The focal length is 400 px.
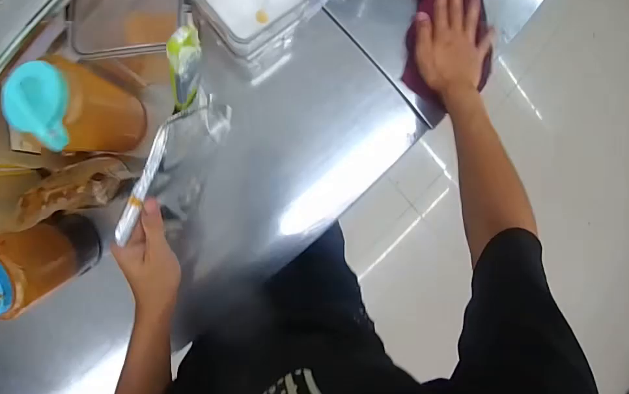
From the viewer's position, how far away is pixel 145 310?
376mm

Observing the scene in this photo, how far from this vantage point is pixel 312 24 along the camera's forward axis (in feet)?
1.611

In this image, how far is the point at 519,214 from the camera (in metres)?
0.388

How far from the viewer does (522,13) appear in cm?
53.5

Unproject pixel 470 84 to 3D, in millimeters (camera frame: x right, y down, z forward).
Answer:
(203, -136, 473)

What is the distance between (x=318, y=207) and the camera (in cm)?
106.8

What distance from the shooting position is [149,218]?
371 mm

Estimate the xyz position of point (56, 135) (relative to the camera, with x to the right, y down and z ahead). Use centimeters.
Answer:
(-19.9, -4.1, 26.1)

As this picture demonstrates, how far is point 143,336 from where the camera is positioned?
0.375 metres

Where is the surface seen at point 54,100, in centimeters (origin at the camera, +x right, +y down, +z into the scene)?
(-19.8, -6.8, 25.4)

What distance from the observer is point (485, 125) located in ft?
1.461

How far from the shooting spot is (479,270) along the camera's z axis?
1.213ft
